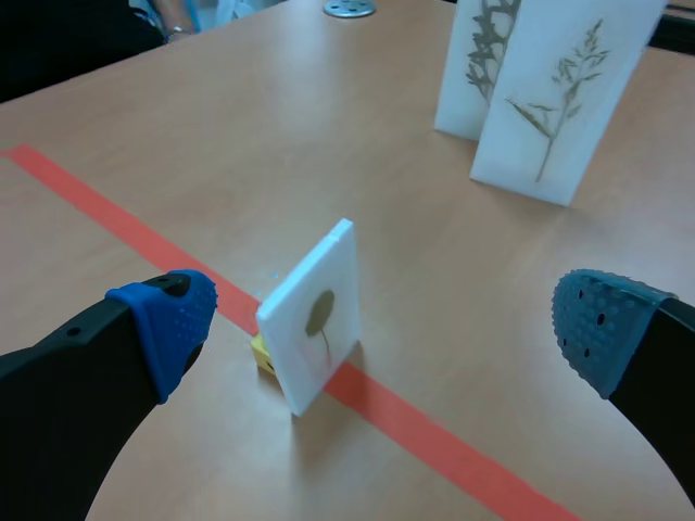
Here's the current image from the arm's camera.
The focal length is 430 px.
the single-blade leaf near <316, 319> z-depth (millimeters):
180
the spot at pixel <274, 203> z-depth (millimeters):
316
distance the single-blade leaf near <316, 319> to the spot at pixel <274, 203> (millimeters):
159
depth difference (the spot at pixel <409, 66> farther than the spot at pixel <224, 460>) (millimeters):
288
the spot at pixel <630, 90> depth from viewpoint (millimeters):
444
